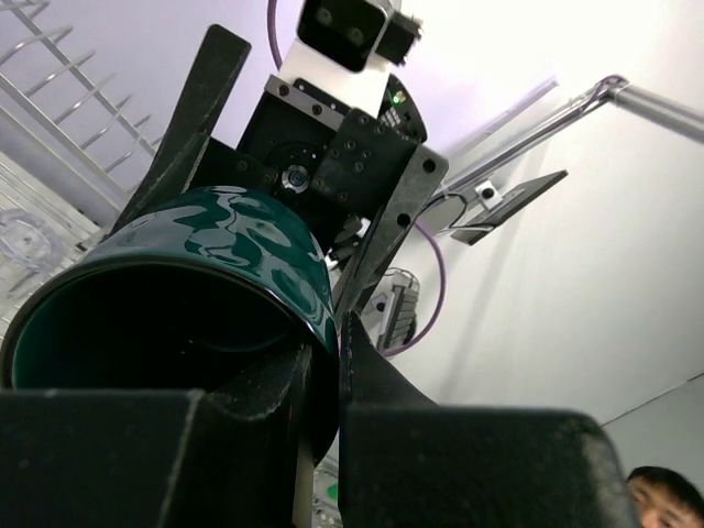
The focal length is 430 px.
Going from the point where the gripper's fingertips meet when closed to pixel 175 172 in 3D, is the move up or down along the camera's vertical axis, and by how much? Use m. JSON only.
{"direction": "up", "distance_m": 0.058}

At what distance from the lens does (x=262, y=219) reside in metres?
0.137

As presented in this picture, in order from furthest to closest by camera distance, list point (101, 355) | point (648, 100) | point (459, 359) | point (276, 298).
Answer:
point (459, 359)
point (648, 100)
point (101, 355)
point (276, 298)

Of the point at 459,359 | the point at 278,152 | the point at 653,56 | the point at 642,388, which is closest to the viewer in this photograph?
the point at 278,152

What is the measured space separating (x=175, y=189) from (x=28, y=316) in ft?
0.320

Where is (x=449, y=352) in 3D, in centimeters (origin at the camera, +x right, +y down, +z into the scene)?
(33.1, 28.7, 144.3)

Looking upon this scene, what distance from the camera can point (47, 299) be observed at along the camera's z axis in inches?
4.16

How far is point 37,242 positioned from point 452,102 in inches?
28.90

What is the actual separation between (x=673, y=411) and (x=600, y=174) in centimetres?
161.3

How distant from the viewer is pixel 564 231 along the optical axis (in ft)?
4.042

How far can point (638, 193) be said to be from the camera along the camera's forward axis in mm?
1209

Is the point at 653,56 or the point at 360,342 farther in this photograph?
the point at 653,56

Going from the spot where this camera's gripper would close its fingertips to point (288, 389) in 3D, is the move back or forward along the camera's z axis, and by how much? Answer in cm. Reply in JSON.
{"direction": "back", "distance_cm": 6.9}

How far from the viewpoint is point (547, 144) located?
1025mm

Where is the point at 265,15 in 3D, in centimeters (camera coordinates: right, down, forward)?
(-12.8, -37.8, 64.2)

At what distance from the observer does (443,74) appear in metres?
0.798

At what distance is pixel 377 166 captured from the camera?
0.770 feet

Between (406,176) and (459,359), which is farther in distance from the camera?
(459,359)

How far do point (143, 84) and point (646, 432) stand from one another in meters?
2.506

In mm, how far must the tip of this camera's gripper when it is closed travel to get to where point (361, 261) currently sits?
56

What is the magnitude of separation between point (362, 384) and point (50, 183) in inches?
30.43

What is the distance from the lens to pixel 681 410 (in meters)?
2.049

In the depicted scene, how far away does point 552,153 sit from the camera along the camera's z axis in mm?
1045

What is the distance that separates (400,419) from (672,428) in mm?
2624

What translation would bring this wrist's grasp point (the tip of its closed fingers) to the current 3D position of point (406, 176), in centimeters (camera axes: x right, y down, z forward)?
(3.4, -6.4, 7.1)

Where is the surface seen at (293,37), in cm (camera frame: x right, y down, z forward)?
(-9.0, -36.0, 67.3)

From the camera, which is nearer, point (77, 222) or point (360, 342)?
point (360, 342)
